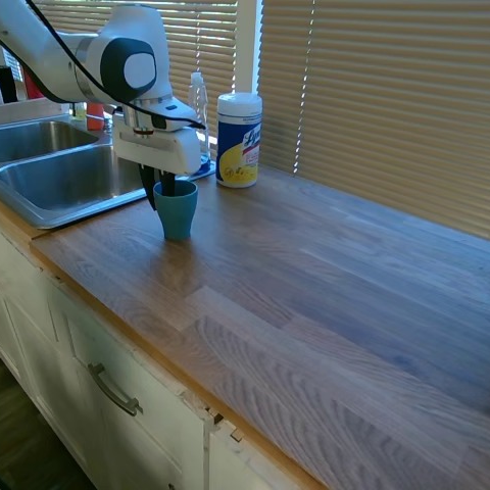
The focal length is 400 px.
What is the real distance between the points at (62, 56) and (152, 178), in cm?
26.5
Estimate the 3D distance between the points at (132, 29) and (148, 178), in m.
0.26
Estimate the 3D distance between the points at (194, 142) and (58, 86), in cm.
21.7
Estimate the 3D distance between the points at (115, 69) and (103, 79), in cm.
2.0
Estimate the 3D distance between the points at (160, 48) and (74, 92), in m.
0.15
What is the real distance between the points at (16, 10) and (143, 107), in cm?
20.7
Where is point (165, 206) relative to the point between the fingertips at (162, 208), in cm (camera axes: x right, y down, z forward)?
0.9, -0.1, -2.8
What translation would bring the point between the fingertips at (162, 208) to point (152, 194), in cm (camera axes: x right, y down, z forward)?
-1.9, -2.7, -1.0
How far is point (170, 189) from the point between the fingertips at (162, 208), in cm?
5.9
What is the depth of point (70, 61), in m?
0.55
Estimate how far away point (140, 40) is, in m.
0.57
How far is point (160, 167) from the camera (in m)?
0.72
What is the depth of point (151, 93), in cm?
63.7
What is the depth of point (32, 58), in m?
0.56
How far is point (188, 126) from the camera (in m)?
0.65
